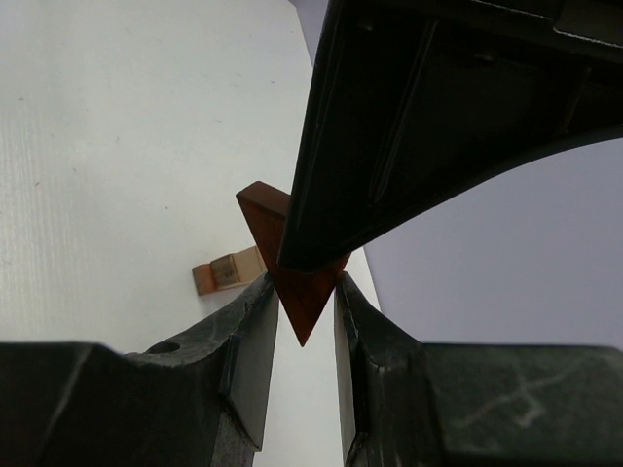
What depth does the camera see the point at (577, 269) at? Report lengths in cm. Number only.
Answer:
53.6
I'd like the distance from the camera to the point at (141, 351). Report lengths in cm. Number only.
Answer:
31.5
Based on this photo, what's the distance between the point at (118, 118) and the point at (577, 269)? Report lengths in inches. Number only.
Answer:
23.9
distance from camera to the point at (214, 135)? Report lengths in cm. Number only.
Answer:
47.7
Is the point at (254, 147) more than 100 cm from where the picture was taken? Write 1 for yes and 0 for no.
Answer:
0
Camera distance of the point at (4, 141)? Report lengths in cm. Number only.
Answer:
28.2
